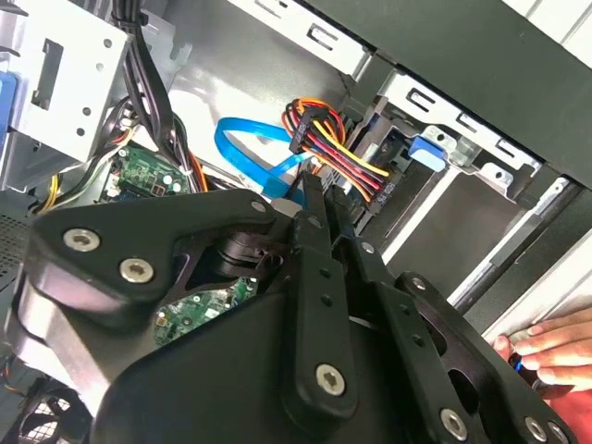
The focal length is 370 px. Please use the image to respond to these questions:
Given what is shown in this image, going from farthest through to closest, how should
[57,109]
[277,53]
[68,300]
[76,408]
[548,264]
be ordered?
[76,408]
[277,53]
[548,264]
[57,109]
[68,300]

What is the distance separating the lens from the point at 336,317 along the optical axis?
0.080m

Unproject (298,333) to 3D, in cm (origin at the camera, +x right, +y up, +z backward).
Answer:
(0.1, -2.2, -7.2)

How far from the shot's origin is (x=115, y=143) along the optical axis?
0.295 m

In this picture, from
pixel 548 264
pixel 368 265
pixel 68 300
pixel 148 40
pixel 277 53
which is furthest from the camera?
pixel 277 53

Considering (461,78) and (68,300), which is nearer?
(68,300)

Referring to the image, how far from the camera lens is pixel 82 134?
6.32 inches

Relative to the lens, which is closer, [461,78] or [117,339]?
[117,339]

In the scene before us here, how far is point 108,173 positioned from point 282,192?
23.0cm

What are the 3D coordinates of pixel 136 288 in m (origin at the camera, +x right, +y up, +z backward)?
(-0.029, -0.013, -0.068)

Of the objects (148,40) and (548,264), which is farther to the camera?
(148,40)

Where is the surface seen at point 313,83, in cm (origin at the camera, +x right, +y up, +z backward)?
(1.5, 11.4, -30.7)

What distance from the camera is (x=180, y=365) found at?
0.063 metres

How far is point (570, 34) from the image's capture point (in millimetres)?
294

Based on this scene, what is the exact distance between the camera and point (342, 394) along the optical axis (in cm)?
6.3

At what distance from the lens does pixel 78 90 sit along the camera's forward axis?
0.153 meters

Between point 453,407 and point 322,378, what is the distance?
1.12 inches

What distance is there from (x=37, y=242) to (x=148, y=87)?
0.470 feet

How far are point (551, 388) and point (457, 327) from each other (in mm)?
400

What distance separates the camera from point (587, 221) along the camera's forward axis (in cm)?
16.8

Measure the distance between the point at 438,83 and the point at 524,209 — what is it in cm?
7.7

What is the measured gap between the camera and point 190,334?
7.0cm
